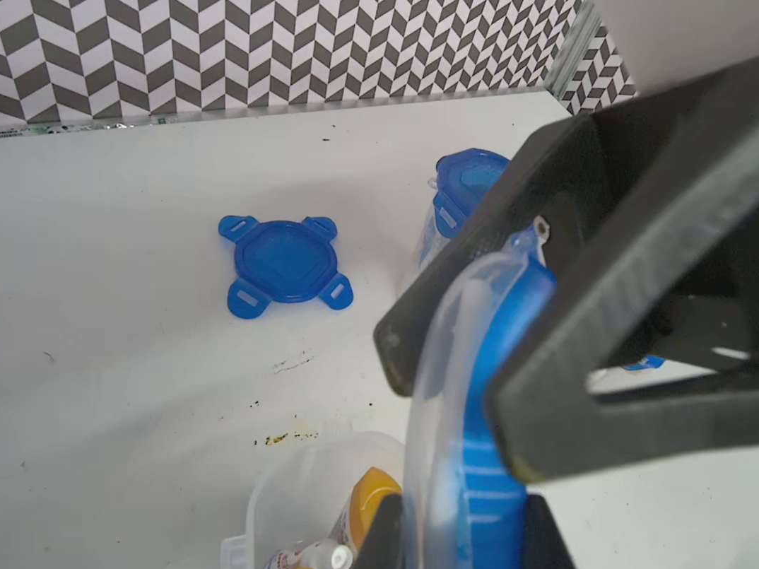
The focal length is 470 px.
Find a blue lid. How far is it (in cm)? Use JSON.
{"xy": [283, 251], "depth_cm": 42.7}
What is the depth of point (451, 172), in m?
0.352
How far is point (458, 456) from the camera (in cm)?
8.6
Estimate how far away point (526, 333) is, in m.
0.080
